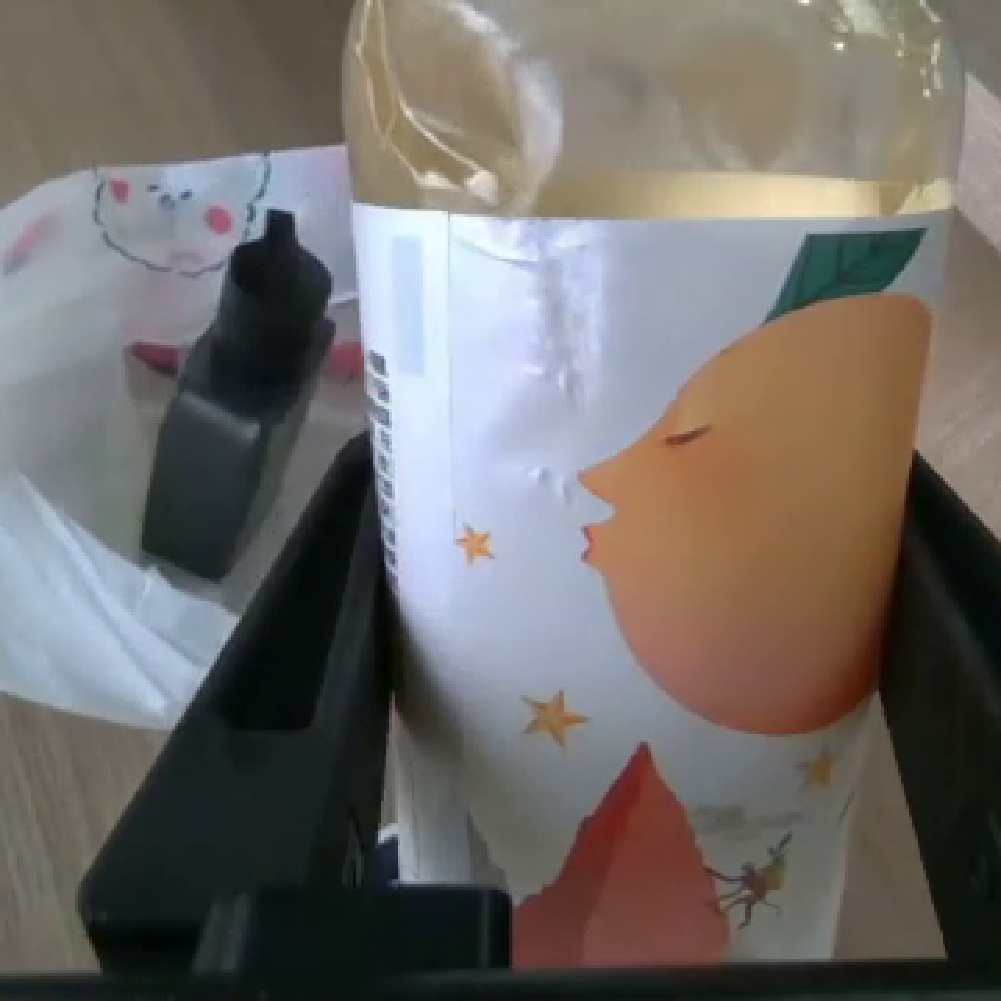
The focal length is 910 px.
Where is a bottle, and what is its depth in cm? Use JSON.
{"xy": [657, 168], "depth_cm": 8.0}
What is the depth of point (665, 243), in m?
0.079
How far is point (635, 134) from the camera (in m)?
0.080
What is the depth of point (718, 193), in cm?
8.0
